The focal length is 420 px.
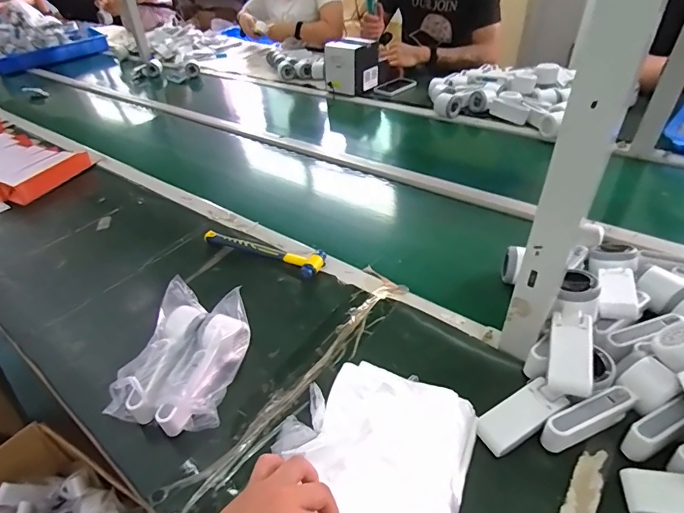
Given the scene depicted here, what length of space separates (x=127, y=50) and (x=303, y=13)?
86.6 centimetres

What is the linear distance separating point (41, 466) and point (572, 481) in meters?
0.99

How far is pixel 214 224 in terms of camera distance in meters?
0.85

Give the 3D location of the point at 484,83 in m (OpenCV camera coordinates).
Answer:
(0.393, -0.482, 1.213)

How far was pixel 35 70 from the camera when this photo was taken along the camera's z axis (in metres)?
1.90

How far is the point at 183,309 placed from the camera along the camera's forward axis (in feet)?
1.93

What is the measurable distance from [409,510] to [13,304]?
2.323 feet

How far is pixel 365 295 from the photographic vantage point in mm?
674

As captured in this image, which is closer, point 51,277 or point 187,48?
point 51,277

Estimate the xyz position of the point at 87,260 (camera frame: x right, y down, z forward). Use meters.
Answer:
(-0.491, 0.007, 0.779)

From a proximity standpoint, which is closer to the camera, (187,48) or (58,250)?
(58,250)

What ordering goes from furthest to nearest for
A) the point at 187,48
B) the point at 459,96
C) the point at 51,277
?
the point at 187,48 > the point at 459,96 > the point at 51,277

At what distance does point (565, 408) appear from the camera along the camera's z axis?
47.4 cm

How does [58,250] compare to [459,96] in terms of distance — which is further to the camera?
[459,96]

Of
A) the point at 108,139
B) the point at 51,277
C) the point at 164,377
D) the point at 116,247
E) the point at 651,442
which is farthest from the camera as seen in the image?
the point at 108,139

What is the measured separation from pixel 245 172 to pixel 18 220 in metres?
0.92

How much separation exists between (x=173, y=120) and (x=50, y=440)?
1.07 metres

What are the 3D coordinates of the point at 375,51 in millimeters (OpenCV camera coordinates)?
(101, -640, 1332)

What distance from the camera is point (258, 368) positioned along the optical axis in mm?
583

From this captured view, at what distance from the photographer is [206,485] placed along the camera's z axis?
0.46 meters

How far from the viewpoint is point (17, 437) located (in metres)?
0.83

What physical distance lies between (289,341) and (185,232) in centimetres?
36.5

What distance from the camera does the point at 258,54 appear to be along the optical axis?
1811 millimetres
